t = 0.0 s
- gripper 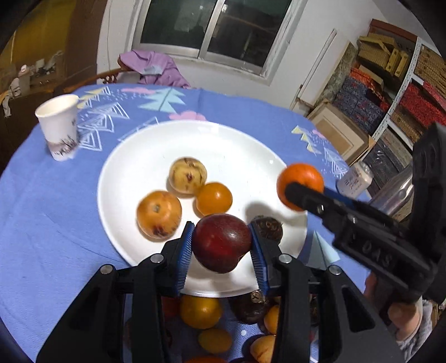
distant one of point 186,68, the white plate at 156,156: Point 186,68
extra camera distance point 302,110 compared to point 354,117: 357 mm
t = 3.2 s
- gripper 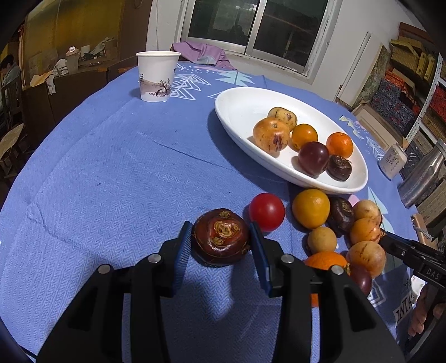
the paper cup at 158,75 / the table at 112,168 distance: 165 mm
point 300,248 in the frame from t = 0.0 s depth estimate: 161 mm
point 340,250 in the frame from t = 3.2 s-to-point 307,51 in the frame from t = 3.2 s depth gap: 864 mm
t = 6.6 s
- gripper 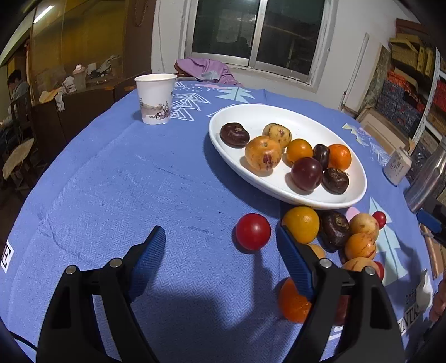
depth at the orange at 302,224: 135 mm
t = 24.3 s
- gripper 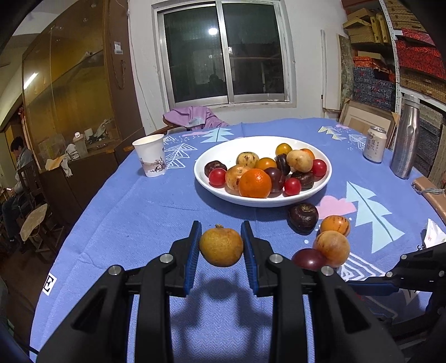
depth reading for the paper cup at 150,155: 342 mm
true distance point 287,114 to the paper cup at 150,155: 1404 mm
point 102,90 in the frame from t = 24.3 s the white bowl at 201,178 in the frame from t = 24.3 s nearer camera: The white bowl at 201,178 in the frame from t = 24.3 s
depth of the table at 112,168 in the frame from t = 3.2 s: 144 mm
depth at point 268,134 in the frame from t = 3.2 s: 174 mm
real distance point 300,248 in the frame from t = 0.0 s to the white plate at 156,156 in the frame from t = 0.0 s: 218 mm
